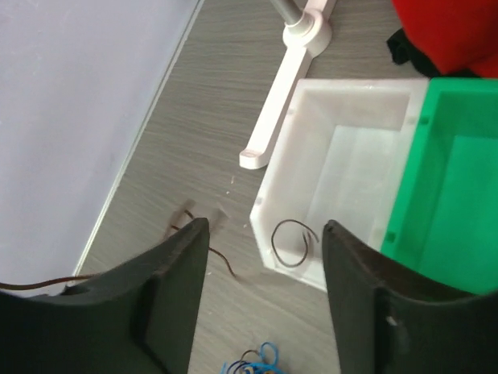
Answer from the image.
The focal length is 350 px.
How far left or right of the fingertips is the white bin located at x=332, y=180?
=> 6.9cm right.
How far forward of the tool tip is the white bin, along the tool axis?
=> Roughly 15.7cm.
